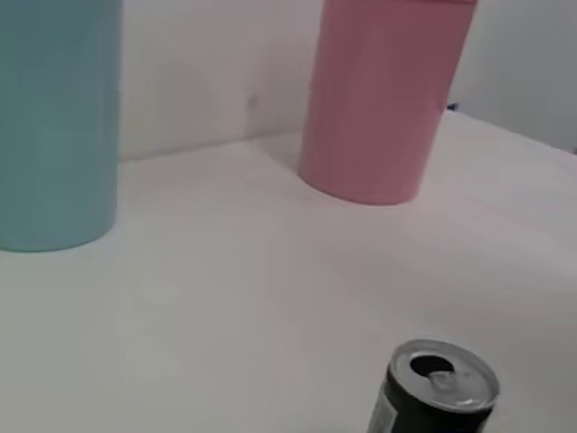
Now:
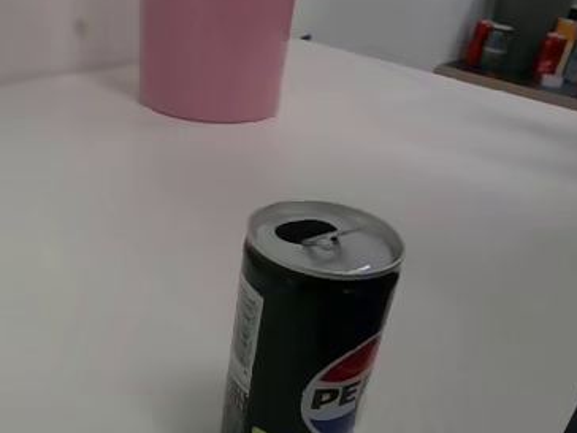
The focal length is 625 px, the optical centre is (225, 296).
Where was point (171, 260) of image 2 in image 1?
[320, 336]
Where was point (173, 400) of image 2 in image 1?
out of view
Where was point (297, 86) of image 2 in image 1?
[439, 164]
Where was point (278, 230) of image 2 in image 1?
[412, 363]
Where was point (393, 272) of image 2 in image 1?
[489, 408]
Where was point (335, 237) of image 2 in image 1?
[452, 374]
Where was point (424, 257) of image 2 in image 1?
[532, 357]
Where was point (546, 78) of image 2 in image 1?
out of view
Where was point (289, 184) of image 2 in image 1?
[422, 272]
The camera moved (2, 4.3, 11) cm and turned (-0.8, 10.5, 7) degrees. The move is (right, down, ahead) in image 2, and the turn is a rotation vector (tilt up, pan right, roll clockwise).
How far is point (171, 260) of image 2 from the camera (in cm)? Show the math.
In image 1: (320, 336)
Lens distortion: small
Corrected for the turn = (320, 336) rotated by (0.8, -10.5, -7) degrees = (209, 322)
Shift in y = 322 - 260 = 62 px
Pixels from centre = 322 - 296 = 26 px
Depth = (focal length · move down - pixels from centre · move ahead) / shift = (625 · 4.3 - 26 · 11) / 62 = (2687.5 - 286) / 62 = 2401.5 / 62 = 38.7 cm
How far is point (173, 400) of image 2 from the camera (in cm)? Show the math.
In image 1: out of view, so can't triangulate
Depth ≈ 27.9 cm
